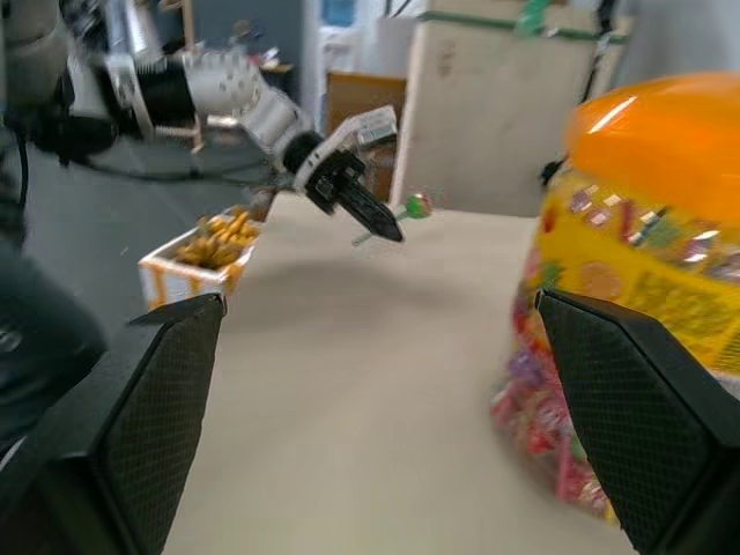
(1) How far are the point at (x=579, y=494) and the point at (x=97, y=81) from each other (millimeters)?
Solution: ~441 mm
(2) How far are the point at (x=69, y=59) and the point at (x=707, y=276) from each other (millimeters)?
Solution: ~414 mm
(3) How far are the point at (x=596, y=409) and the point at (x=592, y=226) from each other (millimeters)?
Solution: ~145 mm
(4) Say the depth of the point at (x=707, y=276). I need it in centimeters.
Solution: Approximately 17 cm.
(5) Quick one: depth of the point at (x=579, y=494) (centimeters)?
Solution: The point at (x=579, y=494) sits about 25 cm away.
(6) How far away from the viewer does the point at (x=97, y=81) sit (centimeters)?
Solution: Approximately 35 cm.
